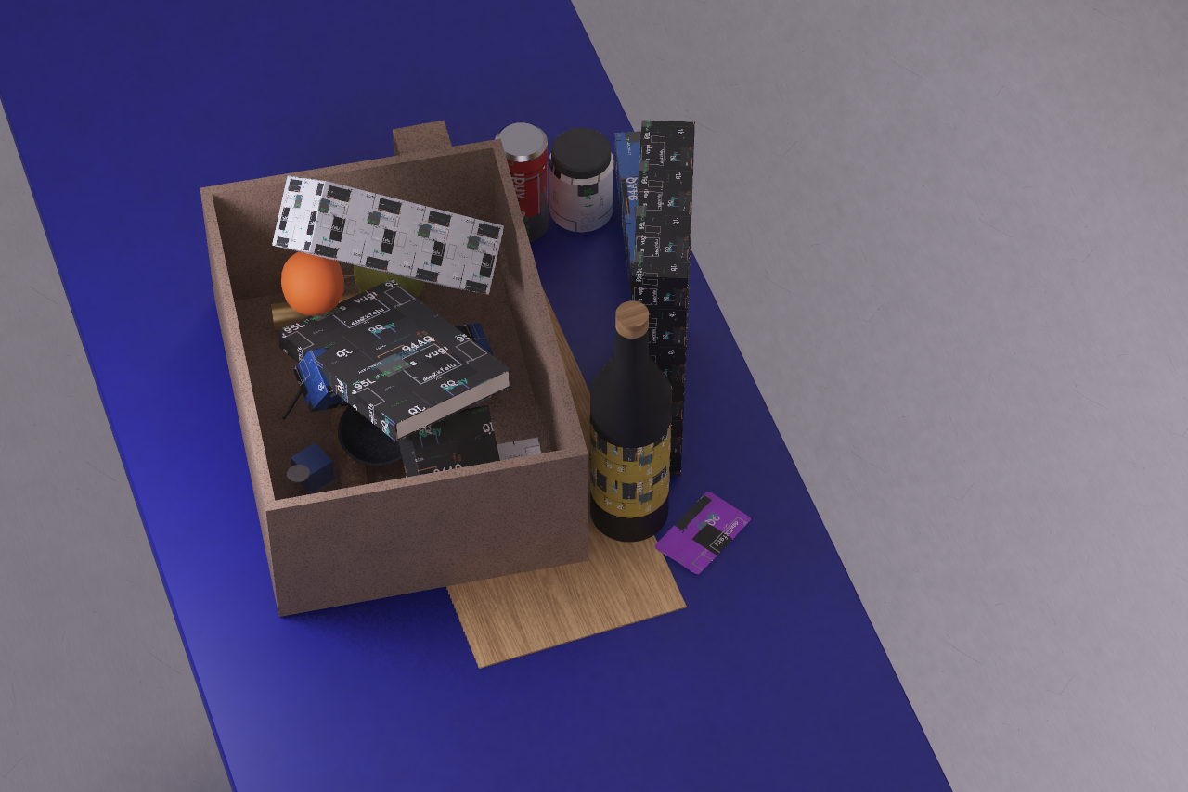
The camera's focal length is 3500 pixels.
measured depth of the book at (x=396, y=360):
3.33 m
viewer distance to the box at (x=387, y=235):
3.31 m
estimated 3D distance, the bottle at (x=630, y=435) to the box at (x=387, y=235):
0.31 m
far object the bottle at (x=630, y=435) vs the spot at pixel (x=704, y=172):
the spot at pixel (x=704, y=172)
